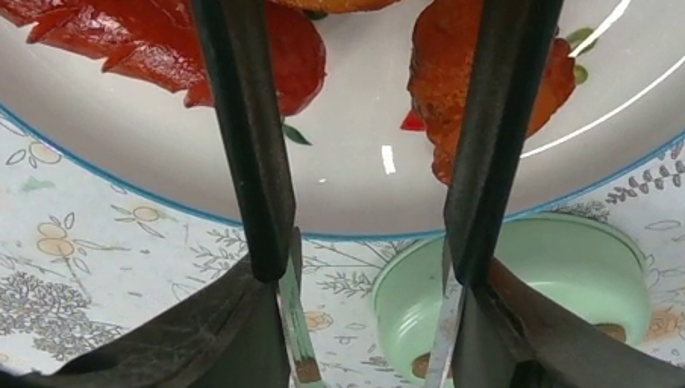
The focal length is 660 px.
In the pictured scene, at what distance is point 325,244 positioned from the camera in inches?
9.58

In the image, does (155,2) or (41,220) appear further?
(41,220)

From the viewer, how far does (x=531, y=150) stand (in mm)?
187

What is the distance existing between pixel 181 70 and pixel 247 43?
0.172 ft

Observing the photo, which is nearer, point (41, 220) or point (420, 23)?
point (420, 23)

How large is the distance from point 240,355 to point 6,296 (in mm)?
226

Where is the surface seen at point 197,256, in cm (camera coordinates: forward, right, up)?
(25.0, -5.4, -2.3)

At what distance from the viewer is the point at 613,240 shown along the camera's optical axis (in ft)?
0.766

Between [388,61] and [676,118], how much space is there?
7.7cm

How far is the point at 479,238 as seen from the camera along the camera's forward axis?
0.103 meters

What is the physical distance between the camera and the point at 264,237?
0.339 feet

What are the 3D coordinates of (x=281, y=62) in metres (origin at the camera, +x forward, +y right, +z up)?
(0.141, -0.013, 0.028)

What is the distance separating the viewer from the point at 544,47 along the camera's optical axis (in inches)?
3.14

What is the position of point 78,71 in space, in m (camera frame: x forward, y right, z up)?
(0.167, -0.067, 0.031)

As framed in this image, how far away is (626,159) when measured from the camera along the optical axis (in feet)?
0.577

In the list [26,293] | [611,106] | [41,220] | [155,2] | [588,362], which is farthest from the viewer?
[26,293]

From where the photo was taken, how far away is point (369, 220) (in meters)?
0.200

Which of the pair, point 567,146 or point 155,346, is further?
point 567,146

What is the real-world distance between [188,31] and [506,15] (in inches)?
2.81

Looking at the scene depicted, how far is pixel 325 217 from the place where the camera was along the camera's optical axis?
20.0 cm

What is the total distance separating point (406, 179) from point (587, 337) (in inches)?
4.65

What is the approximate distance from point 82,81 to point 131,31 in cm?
4.7

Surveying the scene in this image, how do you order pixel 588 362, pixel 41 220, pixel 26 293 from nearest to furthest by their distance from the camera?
pixel 588 362, pixel 41 220, pixel 26 293
